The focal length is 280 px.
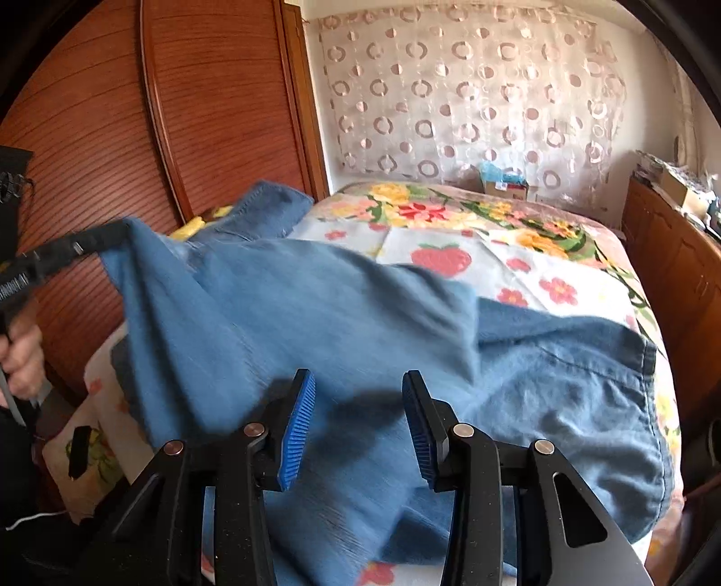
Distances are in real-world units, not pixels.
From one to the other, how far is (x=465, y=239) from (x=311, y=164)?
1147mm

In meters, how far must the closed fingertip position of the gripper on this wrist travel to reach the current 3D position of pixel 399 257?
0.30

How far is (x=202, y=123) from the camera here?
0.72 m

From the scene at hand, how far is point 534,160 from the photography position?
1.45 metres

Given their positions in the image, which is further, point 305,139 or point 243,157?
point 305,139

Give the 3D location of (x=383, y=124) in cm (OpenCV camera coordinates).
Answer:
(21.3, -140.0, 178.6)

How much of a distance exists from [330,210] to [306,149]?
0.37m

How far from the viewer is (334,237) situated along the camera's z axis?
43.9 centimetres

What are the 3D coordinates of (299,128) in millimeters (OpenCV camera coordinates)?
(-261, -880, 1143)

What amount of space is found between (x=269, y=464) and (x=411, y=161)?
2.21 meters

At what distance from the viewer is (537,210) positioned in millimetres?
1128

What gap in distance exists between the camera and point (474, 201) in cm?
120.4

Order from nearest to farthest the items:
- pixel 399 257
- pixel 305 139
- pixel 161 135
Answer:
1. pixel 399 257
2. pixel 161 135
3. pixel 305 139

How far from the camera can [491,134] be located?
149.1cm

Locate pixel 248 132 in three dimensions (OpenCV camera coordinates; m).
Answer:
(-0.419, -0.718, 0.915)

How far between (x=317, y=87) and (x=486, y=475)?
8.269 ft

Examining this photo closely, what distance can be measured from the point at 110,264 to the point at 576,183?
7.252ft

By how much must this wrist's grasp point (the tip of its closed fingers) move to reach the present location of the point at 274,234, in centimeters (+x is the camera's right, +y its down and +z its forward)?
(-12.3, -15.7, 28.4)

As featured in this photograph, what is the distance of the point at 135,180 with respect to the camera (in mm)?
583

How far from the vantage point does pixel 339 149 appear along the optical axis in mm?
2093

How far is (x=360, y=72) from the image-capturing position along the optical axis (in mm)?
1544

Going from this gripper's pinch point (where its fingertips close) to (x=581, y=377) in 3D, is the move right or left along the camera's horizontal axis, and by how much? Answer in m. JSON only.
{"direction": "right", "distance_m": 0.192}

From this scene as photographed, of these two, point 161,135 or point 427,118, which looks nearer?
point 161,135

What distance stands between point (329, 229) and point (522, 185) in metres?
1.66

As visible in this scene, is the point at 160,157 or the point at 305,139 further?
the point at 305,139

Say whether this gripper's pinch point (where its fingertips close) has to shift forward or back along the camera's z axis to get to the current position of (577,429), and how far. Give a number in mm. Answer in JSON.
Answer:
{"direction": "forward", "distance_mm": 26}

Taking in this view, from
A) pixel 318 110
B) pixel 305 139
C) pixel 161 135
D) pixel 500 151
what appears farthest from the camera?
pixel 318 110
